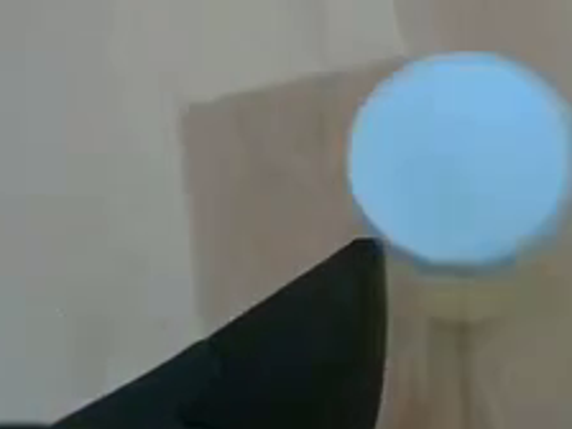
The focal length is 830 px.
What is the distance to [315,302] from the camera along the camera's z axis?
0.288 ft

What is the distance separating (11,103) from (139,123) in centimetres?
2.8

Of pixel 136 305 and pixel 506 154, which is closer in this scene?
pixel 506 154

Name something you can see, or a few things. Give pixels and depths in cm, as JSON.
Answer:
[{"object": "bottle", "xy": [463, 162], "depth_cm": 9.4}]

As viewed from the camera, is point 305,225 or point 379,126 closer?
point 379,126

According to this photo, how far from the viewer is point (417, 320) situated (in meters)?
0.150

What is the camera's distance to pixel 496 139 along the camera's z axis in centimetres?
9.4

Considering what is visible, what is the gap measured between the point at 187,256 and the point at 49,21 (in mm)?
62

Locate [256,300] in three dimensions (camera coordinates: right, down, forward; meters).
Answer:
(-0.004, 0.015, 0.159)

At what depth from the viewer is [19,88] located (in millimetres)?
183

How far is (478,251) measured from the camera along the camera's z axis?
9.2 centimetres

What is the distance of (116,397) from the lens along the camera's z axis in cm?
7.3

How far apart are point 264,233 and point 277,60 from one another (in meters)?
0.036

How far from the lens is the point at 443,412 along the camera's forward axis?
0.145 metres

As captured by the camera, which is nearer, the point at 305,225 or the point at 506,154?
the point at 506,154

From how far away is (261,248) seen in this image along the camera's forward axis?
0.529 feet

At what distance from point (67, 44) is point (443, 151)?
0.369 ft

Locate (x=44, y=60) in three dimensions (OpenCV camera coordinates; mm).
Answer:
(-48, -32, 184)
